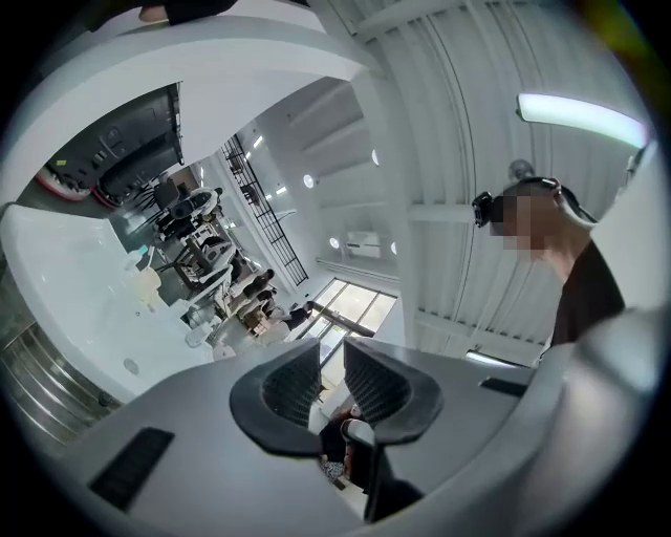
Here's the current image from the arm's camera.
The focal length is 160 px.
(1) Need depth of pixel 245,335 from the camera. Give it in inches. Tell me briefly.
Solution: Pixel 245,335 is at a depth of 169.2 inches.
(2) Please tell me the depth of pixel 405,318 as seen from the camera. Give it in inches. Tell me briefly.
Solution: The camera sees pixel 405,318 at a depth of 105.4 inches.
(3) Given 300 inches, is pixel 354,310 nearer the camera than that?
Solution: yes
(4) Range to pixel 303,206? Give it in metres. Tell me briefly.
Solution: In this image, the depth of pixel 303,206 is roughly 7.303 metres.
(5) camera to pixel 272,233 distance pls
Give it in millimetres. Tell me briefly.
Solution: Pixel 272,233 appears at a camera distance of 6608 millimetres.
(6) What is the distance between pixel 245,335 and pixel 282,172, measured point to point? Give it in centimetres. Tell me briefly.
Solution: A straight line from pixel 245,335 to pixel 282,172 would be 662.7 centimetres long.
